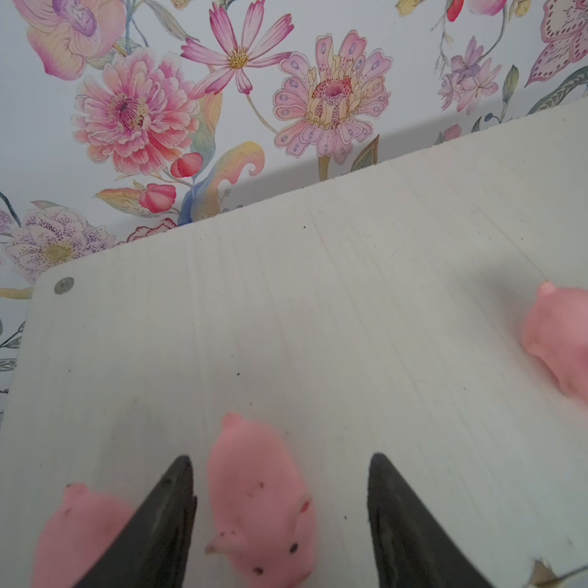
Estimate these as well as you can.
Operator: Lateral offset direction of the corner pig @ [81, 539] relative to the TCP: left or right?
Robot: Left.
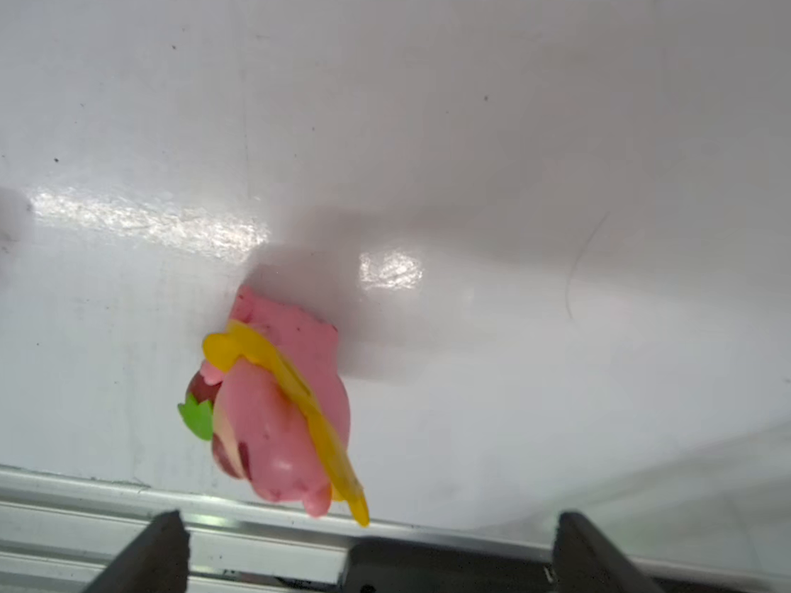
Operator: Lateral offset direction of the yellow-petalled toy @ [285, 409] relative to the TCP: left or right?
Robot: Left.
